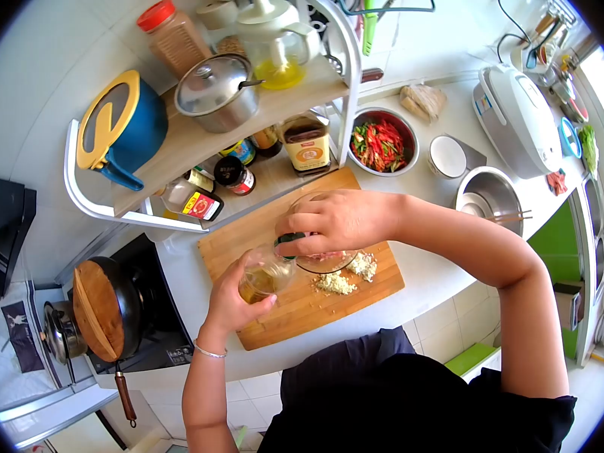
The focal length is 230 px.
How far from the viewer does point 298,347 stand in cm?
51.4

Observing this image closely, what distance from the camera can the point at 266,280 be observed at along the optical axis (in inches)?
12.39

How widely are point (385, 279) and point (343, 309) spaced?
12.1 centimetres

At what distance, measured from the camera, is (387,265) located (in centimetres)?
51.1

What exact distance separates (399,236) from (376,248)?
10.71 inches

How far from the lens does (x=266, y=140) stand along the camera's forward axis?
474 mm

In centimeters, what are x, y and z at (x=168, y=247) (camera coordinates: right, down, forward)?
(-32.2, 4.8, 49.3)

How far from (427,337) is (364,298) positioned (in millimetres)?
1056

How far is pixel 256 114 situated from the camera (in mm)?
256

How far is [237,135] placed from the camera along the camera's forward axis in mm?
258

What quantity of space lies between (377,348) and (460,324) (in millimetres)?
1286

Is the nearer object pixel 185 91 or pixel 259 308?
pixel 185 91

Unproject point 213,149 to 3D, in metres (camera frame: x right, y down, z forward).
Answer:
(-0.108, -0.095, 0.258)

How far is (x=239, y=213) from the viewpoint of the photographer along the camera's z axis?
556mm

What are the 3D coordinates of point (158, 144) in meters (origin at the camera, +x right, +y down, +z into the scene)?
(-0.198, -0.115, 0.261)

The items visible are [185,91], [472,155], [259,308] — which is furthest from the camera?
[472,155]

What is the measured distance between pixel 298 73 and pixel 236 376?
2.286 feet

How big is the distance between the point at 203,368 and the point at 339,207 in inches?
12.36

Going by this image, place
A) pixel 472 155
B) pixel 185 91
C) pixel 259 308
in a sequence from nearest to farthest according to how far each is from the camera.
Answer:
1. pixel 185 91
2. pixel 259 308
3. pixel 472 155

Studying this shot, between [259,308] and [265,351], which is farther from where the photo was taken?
[265,351]

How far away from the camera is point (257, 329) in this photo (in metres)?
0.528

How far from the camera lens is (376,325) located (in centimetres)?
51.6
